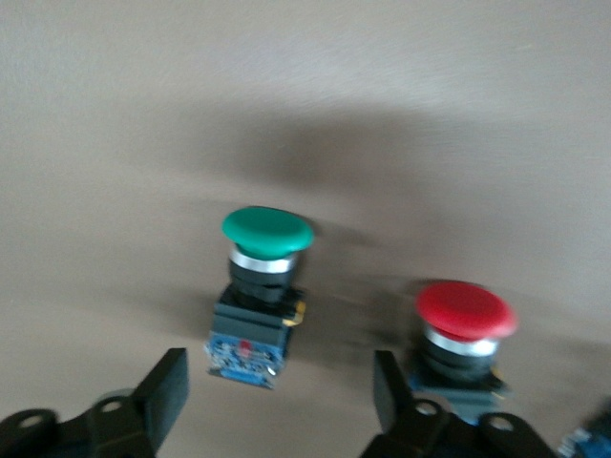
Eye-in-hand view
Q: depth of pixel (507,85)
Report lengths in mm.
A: I'd estimate 151 mm.
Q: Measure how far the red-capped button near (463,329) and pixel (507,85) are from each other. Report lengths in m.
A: Somewhere around 0.102 m.
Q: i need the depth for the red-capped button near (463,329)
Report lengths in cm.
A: That's 15.0 cm.
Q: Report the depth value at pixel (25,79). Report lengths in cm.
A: It's roughly 17.6 cm from the lens.
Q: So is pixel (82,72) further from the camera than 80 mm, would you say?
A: yes
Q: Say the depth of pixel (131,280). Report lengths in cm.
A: Looks like 20.0 cm.
